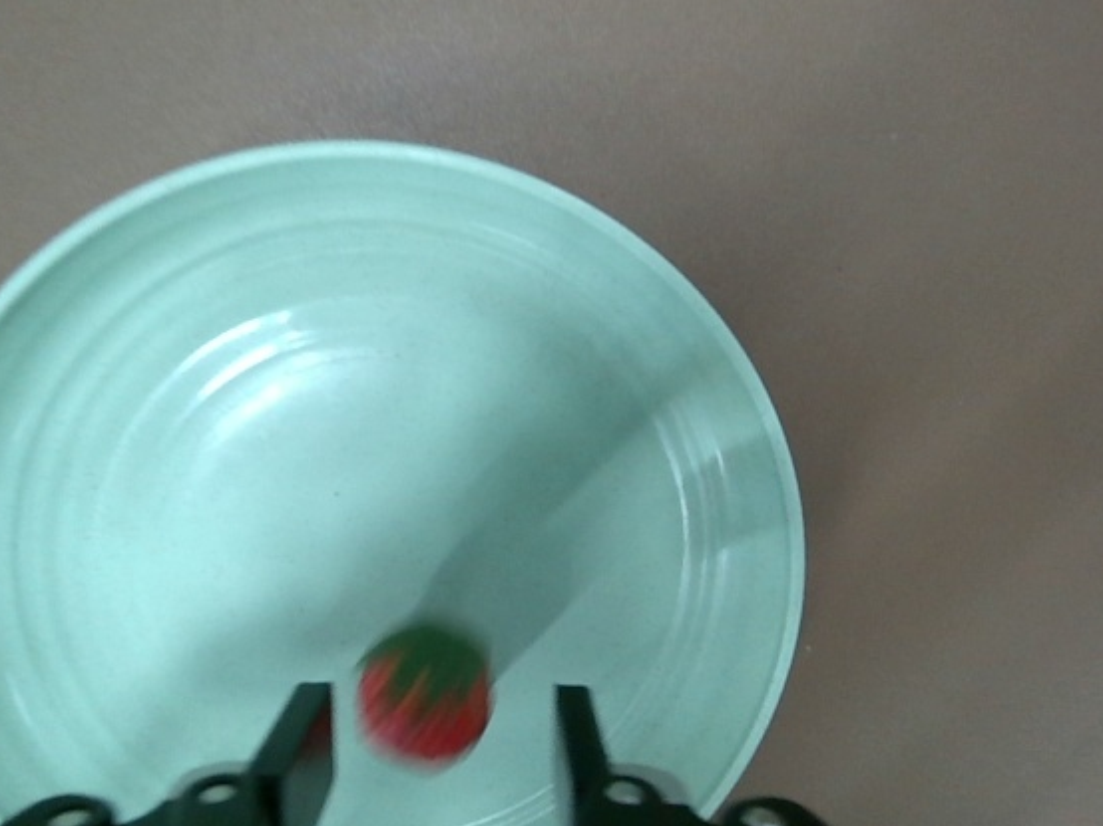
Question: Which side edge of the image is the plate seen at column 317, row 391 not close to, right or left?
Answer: Right.

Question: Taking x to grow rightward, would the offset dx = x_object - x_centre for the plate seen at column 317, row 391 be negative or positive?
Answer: Negative.

